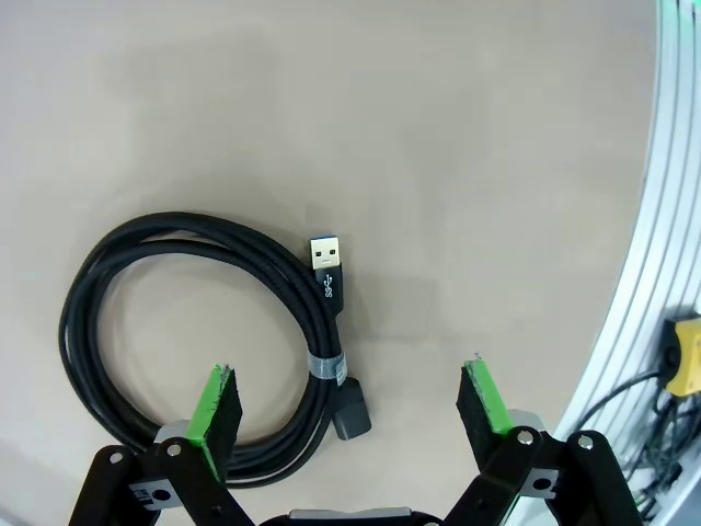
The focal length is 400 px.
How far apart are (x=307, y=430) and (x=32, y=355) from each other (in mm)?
176

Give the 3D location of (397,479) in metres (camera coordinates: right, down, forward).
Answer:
(0.028, 0.122, 0.209)

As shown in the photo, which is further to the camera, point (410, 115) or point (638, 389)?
point (638, 389)

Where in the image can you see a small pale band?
(325, 363)

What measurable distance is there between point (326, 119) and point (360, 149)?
0.019m

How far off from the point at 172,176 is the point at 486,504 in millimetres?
168

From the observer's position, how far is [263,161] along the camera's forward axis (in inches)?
6.33

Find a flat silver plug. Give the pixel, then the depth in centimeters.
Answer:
(325,254), 16.7 centimeters

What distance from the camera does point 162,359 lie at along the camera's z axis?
18.5 centimetres

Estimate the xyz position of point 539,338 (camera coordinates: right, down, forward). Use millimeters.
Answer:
(98, 35, 186)

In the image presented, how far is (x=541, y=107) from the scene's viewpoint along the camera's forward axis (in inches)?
6.14

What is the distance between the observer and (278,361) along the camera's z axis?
0.608 ft

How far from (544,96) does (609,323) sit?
30.1cm

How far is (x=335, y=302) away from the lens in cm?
17.2

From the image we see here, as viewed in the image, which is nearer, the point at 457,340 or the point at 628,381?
the point at 457,340

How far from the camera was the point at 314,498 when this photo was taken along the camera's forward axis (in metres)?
0.212

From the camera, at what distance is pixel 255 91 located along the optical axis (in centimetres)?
15.3

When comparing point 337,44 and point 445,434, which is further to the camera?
point 445,434

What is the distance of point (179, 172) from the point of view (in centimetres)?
16.1
